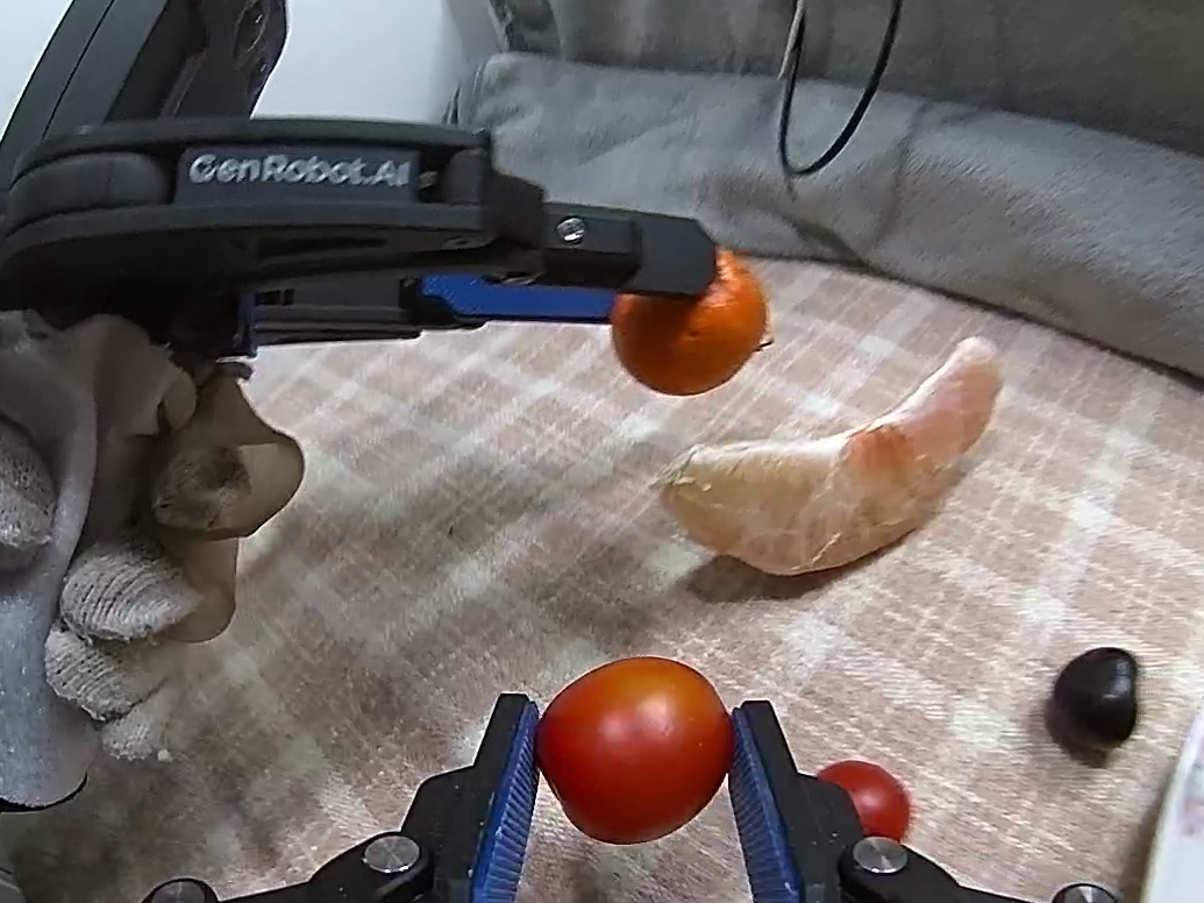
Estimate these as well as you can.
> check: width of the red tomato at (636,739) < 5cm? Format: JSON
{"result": true}
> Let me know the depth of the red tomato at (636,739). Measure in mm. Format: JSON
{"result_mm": 109}
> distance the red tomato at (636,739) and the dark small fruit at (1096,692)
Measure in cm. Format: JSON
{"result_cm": 10.6}
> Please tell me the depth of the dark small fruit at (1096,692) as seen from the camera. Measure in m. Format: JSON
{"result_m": 0.133}
